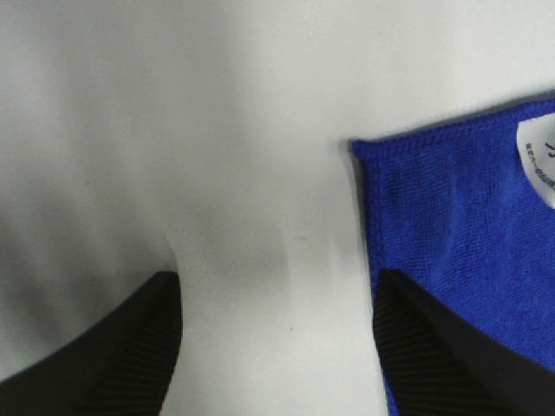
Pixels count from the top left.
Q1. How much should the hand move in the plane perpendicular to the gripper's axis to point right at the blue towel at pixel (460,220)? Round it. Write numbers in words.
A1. right by seven centimetres; up by one centimetre

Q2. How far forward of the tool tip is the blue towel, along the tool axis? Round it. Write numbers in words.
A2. four centimetres

